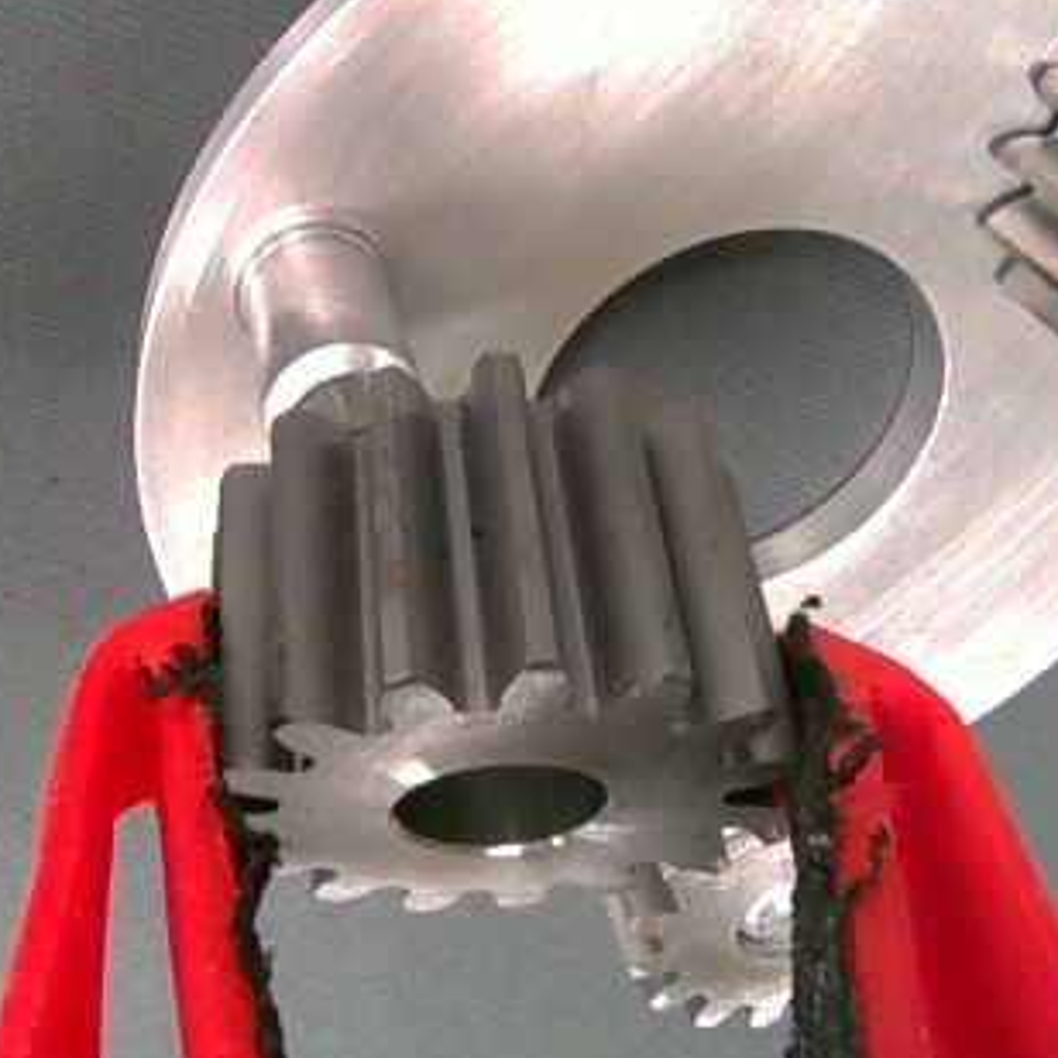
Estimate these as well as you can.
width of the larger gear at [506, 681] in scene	3.5 cm
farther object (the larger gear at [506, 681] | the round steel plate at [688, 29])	The round steel plate
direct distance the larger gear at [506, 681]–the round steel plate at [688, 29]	7.5 cm
